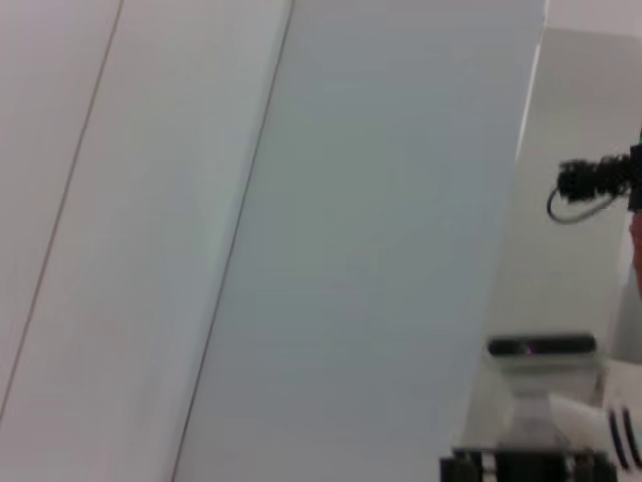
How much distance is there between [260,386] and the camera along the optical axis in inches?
32.83

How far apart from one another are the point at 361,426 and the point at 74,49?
55.6 centimetres

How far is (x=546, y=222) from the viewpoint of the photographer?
1.619 metres

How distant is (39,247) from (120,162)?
12.4cm

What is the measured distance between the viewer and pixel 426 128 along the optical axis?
2.793 feet

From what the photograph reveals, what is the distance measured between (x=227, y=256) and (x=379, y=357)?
257 millimetres

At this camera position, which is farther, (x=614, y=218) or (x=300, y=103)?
(x=614, y=218)

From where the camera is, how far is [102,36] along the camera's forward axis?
55.4 cm

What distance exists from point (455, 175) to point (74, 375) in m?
0.532

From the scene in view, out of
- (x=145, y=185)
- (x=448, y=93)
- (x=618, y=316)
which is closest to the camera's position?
(x=145, y=185)

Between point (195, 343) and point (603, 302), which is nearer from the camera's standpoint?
point (195, 343)

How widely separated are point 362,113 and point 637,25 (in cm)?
122.2

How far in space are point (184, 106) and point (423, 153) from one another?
0.335 meters

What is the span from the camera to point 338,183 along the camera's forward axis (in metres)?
0.861

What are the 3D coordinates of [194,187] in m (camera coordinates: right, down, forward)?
(-0.148, -0.070, 0.752)

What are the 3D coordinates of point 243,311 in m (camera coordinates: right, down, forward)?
(-0.100, 0.095, 0.856)

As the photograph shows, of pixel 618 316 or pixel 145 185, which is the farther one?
pixel 618 316

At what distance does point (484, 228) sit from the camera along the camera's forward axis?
31.93 inches

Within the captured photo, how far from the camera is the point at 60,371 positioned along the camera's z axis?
1.942 feet

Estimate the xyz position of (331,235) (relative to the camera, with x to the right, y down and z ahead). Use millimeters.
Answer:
(24, -12, 850)

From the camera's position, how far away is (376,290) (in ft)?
2.705

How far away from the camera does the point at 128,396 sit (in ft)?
2.329

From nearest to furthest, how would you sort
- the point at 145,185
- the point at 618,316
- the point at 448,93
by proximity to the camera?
the point at 145,185
the point at 448,93
the point at 618,316
